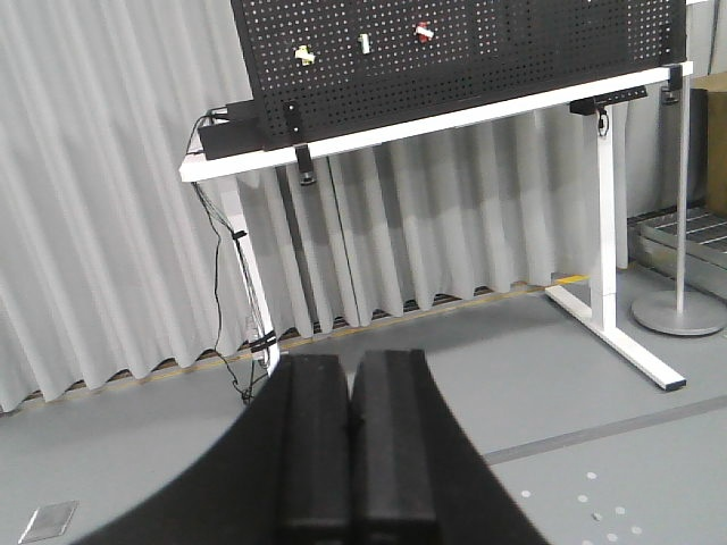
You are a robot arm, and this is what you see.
how far away is the spot at (424, 31) from the camera in this shot
[feet] A rough figure will do.
4
depth of the spot at pixel (136, 192)
[feet] A rough figure will do.
6
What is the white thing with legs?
a table
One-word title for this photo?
Workbench
Ranking the spot at pixel (451, 271) and the spot at pixel (84, 469) by distance from the camera, which comes out farther?
spot at pixel (451, 271)
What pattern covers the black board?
grid of small holes
